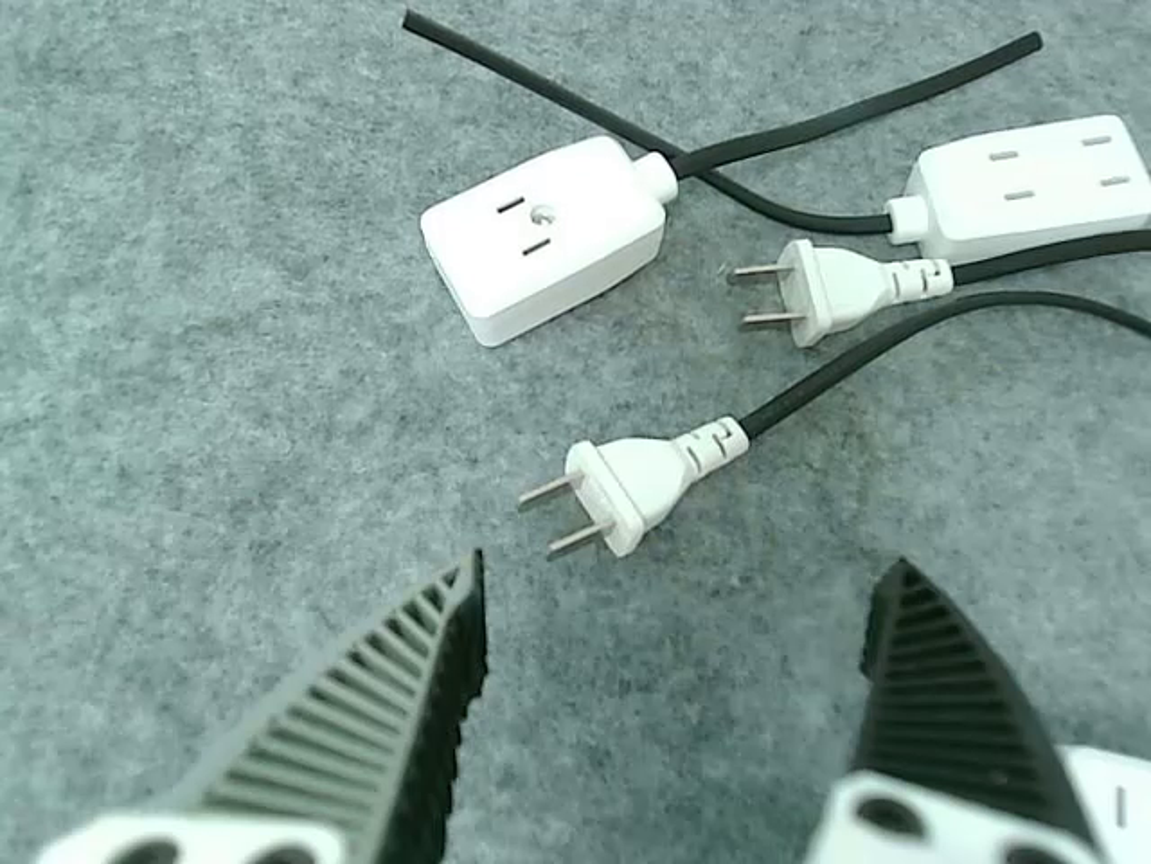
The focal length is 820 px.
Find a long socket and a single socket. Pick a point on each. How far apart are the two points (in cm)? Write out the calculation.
Long socket: at (1035, 180), depth: about 17.1 cm
Single socket: at (540, 234), depth: about 15.7 cm
Difference across the image: about 10.3 cm
Depth difference = 17.1 - 15.7 = 1.4 cm
Total distance = sqrt(difference across the image^2 + depth difference^2) = sqrt(10.3^2 + 1.4^2) = 10.4 cm
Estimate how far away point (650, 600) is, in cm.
15.4
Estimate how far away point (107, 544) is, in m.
0.15
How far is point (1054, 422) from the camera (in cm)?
17.3
